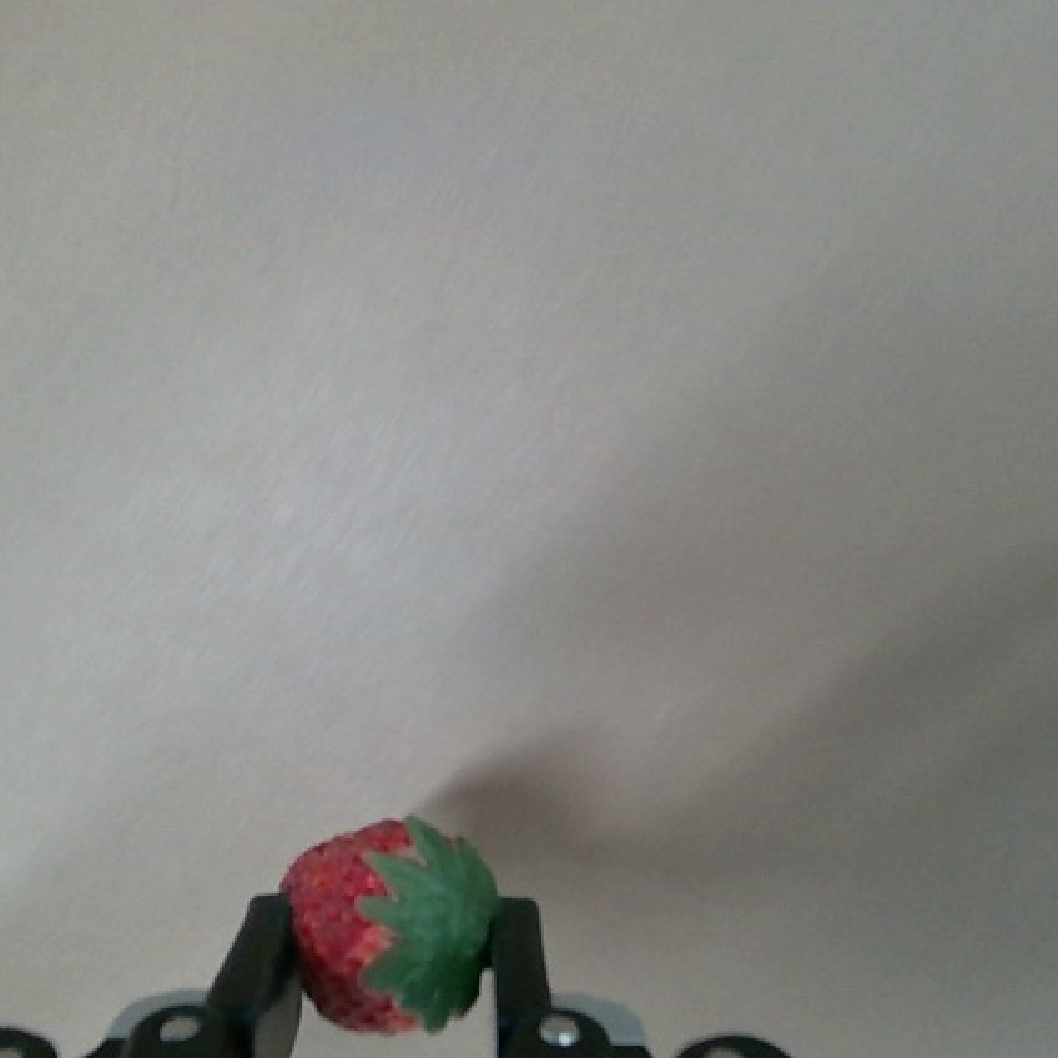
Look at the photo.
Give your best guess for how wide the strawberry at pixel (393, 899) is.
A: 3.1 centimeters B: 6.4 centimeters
A
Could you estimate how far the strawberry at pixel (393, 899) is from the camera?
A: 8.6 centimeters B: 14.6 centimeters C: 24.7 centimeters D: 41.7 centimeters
B
